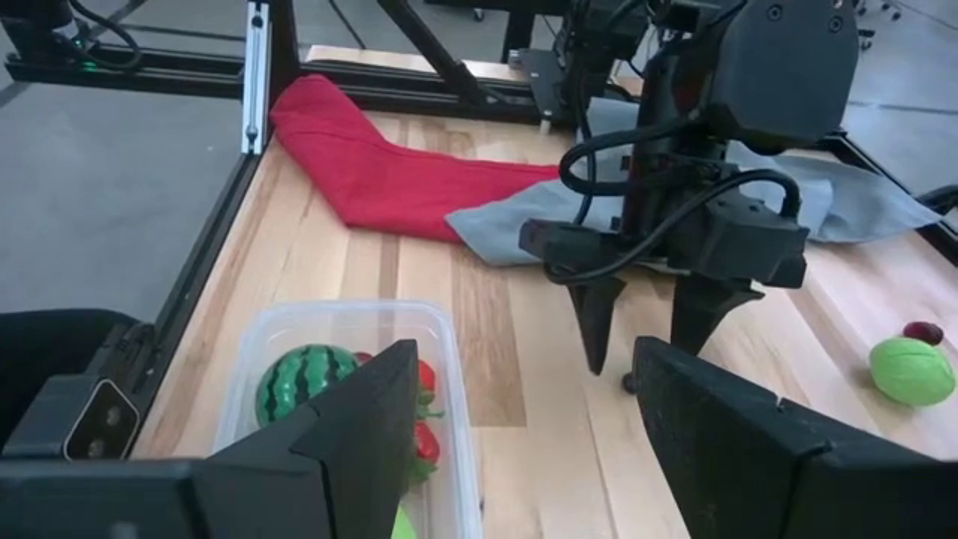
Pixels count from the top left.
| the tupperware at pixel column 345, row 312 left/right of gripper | Left. |
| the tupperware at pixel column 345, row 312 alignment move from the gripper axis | 9.4 cm left, 7.0 cm down. |
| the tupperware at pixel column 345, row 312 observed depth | 29.6 cm. |
